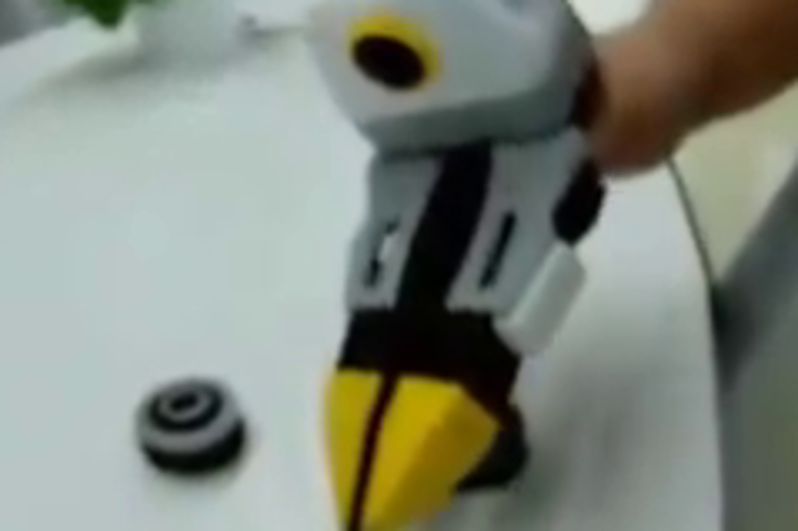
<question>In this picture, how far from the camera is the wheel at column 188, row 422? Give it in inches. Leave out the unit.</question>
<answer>10.3</answer>
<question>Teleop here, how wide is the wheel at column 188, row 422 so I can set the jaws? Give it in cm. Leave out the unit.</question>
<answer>4.2</answer>
